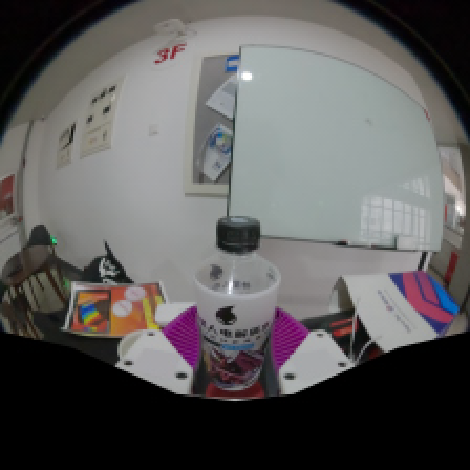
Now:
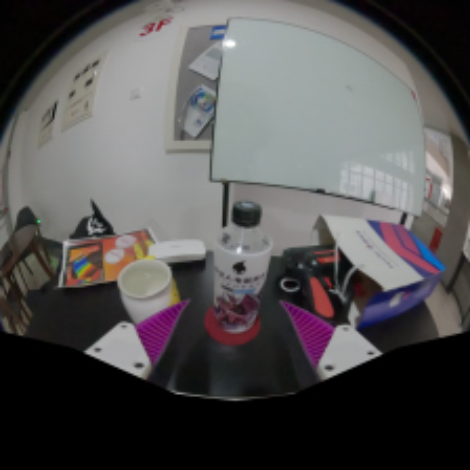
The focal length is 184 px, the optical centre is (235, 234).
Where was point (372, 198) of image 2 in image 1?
[395, 243]
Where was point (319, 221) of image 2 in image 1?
[340, 281]
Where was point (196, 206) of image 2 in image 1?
[214, 252]
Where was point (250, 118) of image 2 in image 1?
[269, 165]
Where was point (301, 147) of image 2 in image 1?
[322, 196]
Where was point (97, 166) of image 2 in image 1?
[115, 201]
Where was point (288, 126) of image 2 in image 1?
[308, 173]
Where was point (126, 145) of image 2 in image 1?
[145, 184]
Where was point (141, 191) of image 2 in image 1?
[159, 232]
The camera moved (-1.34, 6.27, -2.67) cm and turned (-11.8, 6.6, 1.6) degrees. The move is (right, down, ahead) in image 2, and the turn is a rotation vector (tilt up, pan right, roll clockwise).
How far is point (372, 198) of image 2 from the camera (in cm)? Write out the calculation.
In image 1: (395, 243)
Lens distortion: too large to triangulate
Estimated depth ≈ 62.3 cm
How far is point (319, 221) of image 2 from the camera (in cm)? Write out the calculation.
In image 1: (340, 281)
Lens distortion: too large to triangulate
Estimated depth ≈ 46.6 cm
